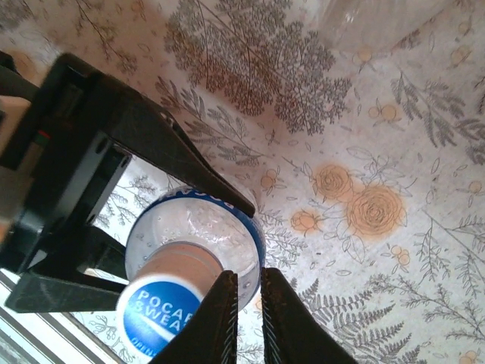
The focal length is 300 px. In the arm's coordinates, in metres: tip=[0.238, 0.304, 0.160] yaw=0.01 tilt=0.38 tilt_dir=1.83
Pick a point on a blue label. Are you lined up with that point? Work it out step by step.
Blue label: at (242, 220)
Spot straight below the gripper: (256, 250)
Gap right in the picture ≈ -0.006 m
Gap up in the picture ≈ 0.012 m
Picture right, in the arm's axes = (cos(yaw), sin(yaw)) = (cos(0.01), sin(0.01)) = (1.000, 0.010)
Picture up, in the arm's axes = (-sin(yaw), cos(yaw)) = (-0.010, 1.000)
Move = gap right × picture right + gap up × picture up = -0.006 × (1.000, 0.010) + 0.012 × (-0.010, 1.000) = (-0.006, 0.012) m
New position = tip + move = (0.238, 0.304) + (-0.006, 0.012) = (0.232, 0.316) m
Distance to move = √((-0.006)² + 0.012²) = 0.013 m
Lined up (within 0.02 m)? 0.013 < 0.02, so yes
